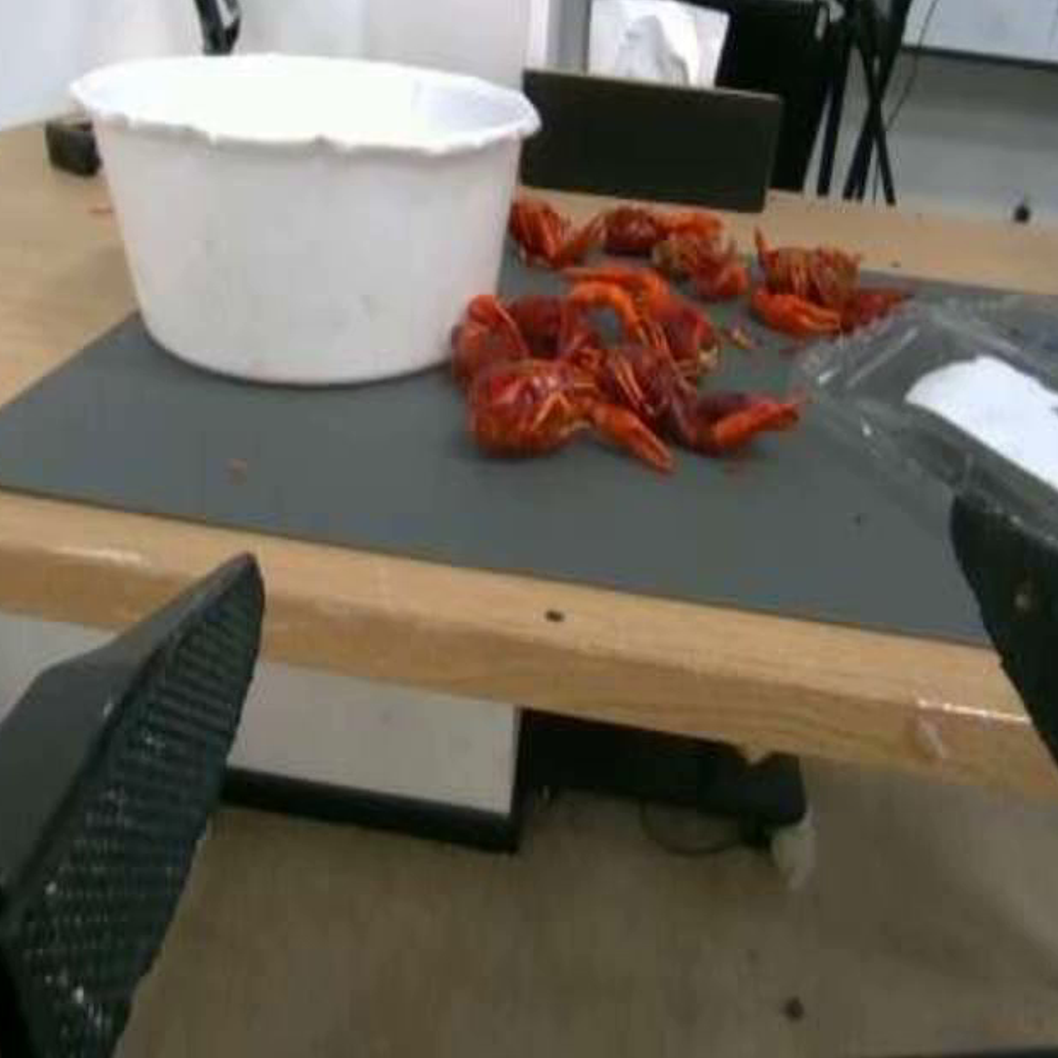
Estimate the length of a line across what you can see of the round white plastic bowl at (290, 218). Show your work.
True span ~ 18.7 cm
Opposite edges: (118, 218), (505, 218)
Apparent span = 505 - 118 = 387 px
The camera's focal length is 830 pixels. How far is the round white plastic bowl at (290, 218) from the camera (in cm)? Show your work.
Depth = focal length * true span / apparent span = 830 * 18.7 / 387 = 40.1 cm
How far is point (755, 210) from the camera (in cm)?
76.4
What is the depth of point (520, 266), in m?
0.568
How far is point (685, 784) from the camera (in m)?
1.245
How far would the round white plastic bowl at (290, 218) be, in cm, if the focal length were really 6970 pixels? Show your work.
Depth = focal length * true span / apparent span = 6970 * 18.7 / 387 = 336.8 cm
